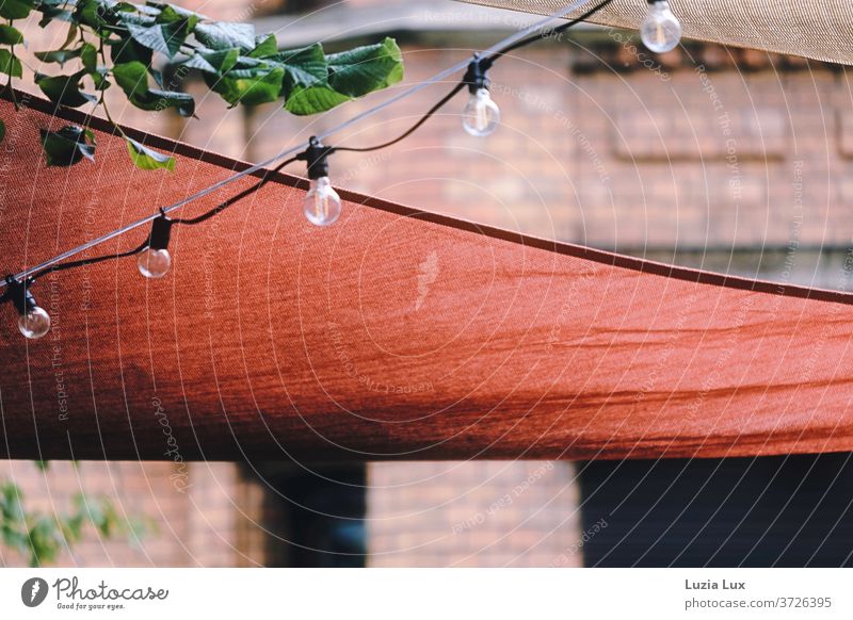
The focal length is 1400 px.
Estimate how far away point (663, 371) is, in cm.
204.3
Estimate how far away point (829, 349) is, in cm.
203.7
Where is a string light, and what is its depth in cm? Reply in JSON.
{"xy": [319, 186], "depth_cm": 172.5}
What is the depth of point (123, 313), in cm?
202.8
